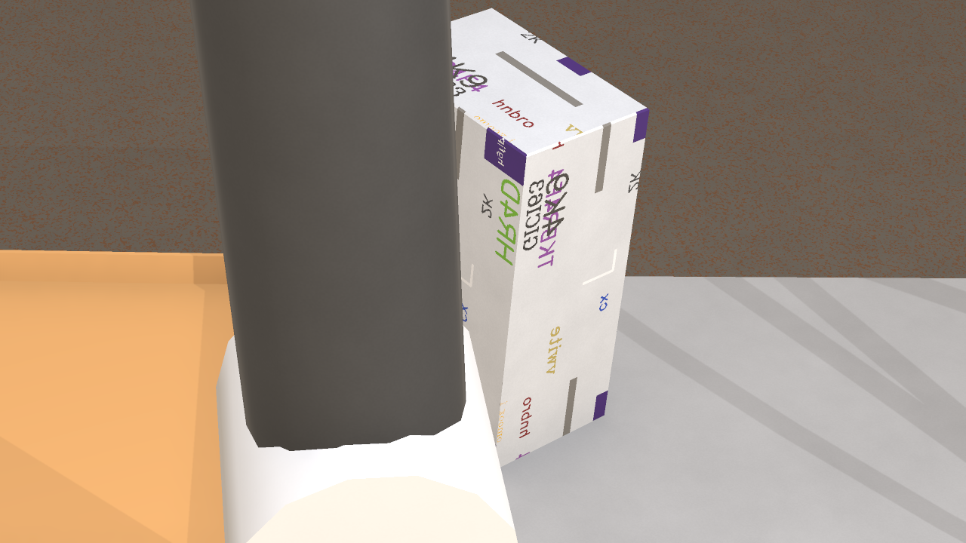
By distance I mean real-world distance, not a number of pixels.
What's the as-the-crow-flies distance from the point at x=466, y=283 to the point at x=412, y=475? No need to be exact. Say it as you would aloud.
Twenty-five centimetres

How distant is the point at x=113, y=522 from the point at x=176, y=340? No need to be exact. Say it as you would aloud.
Thirteen centimetres

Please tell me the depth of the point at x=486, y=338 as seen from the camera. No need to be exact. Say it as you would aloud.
Eighty-one centimetres

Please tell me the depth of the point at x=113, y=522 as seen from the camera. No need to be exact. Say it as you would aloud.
Eighty centimetres

